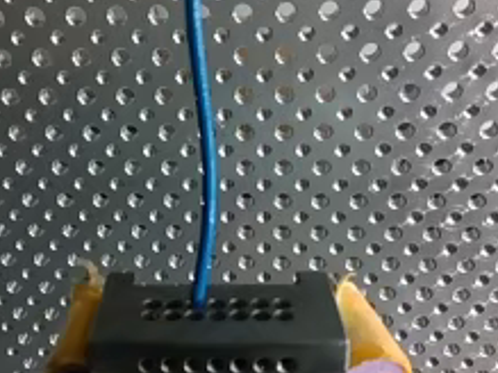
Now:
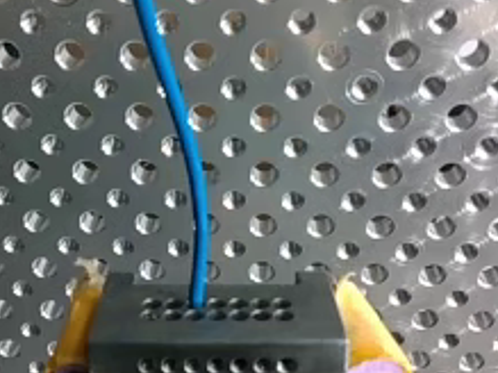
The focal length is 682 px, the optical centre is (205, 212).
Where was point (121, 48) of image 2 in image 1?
[237, 163]
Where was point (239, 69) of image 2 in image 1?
[306, 174]
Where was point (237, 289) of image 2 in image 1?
on the gripper
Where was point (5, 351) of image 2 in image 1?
hidden
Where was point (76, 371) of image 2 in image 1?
on the gripper
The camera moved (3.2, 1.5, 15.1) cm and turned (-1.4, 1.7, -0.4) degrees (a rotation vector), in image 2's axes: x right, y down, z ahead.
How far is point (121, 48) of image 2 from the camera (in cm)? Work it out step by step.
Match in image 1: (237, 163)
Lens distortion: small
With the camera's turn undone = (237, 163) rotated by (1.4, -1.7, 0.4) degrees = (217, 146)
Shift in y = 146 - 48 = 98 px
Pixels from centre = 146 - 212 = -66 px
Depth = (focal length · move down - pixels from centre · move ahead) / shift = (682 · 1.5 - (-66) · 15.1) / 98 = (1023 - (-996.6)) / 98 = 2019.6 / 98 = 20.6 cm
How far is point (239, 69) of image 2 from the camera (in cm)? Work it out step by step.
Match in image 1: (306, 174)
Lens distortion: small
With the camera's turn undone = (306, 174) rotated by (1.4, -1.7, 0.4) degrees = (286, 158)
Shift in y = 158 - 69 = 89 px
Pixels from centre = 158 - 212 = -54 px
Depth = (focal length · move down - pixels from centre · move ahead) / shift = (682 · 1.5 - (-54) · 15.1) / 89 = (1023 - (-815.4)) / 89 = 1838.4 / 89 = 20.7 cm
